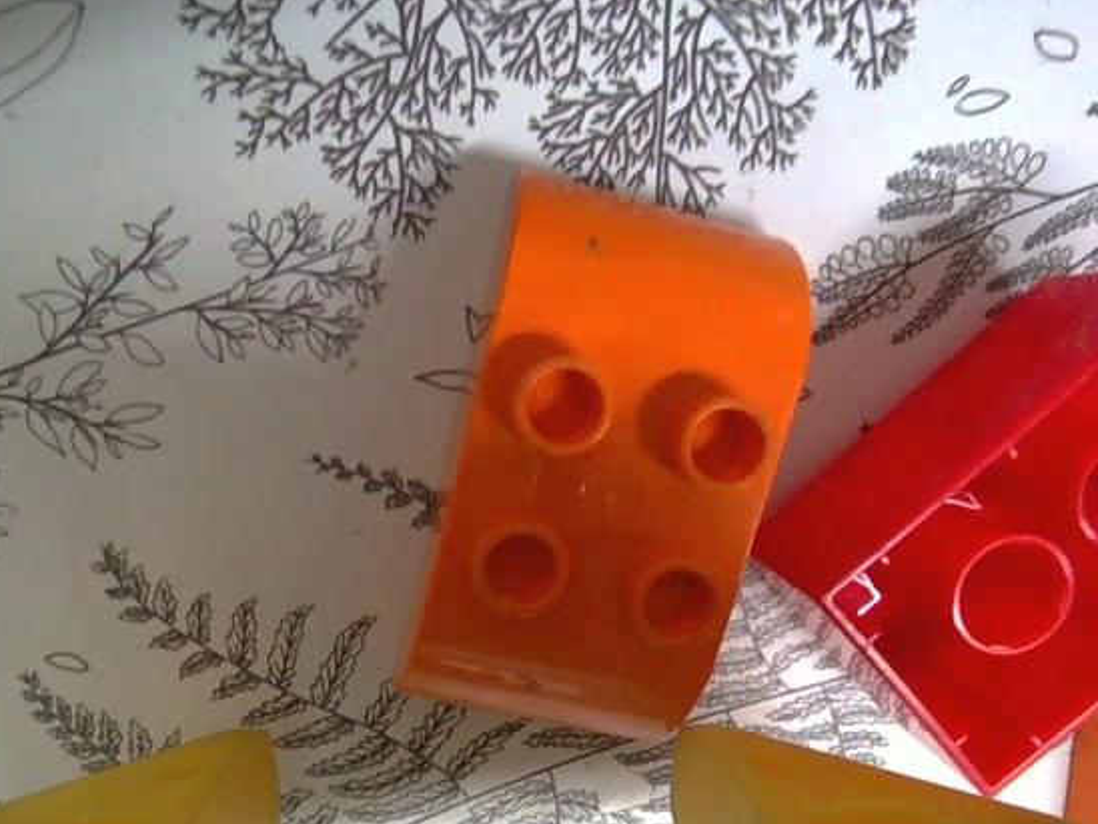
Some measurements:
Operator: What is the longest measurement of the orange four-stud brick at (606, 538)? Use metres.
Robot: About 0.057 metres.
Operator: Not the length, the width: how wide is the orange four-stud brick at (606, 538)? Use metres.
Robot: Close to 0.032 metres.
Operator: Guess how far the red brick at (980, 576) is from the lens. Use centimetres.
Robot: Around 8.0 centimetres.
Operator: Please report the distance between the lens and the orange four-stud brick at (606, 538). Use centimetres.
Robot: Its depth is about 7.9 centimetres.
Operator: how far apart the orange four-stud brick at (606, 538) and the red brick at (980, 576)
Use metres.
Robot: Around 0.039 metres.
